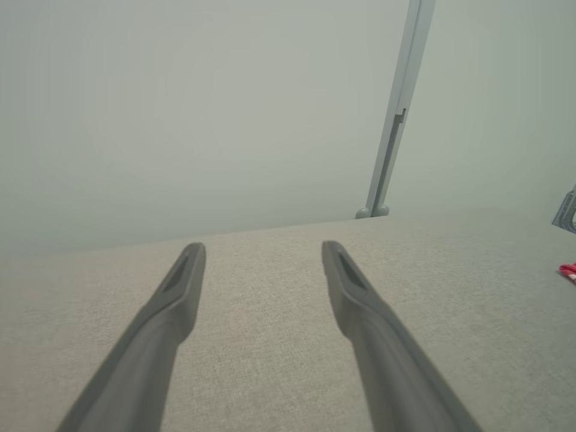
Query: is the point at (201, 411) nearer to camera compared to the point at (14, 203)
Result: yes
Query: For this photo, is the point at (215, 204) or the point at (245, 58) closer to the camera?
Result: the point at (245, 58)
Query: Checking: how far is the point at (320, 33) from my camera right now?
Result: 24.1 inches
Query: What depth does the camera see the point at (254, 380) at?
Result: 7.6 inches
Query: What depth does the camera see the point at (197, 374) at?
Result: 7.6 inches
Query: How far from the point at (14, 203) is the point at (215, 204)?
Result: 15.5 inches
